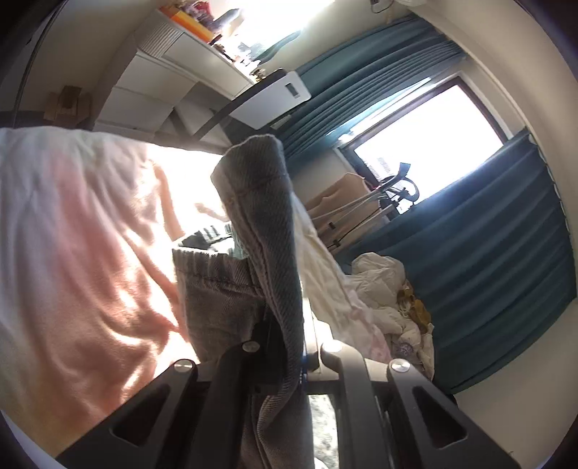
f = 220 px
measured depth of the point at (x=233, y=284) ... 9.3 cm
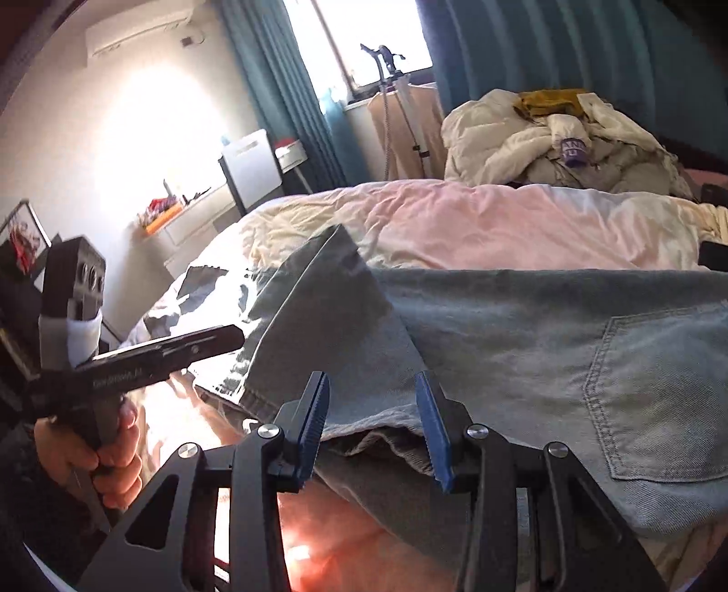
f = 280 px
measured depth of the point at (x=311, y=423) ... 8.7 cm
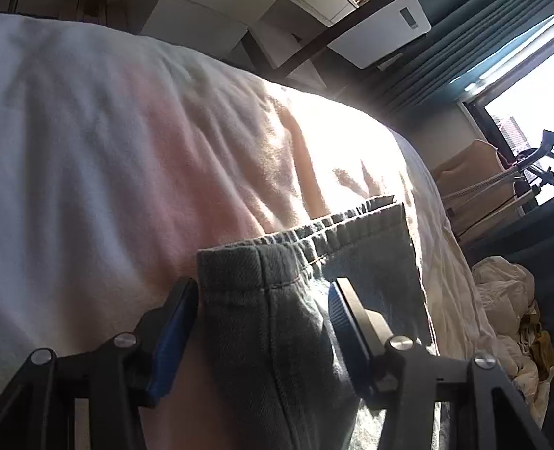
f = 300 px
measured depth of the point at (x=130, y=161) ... 12.4 cm
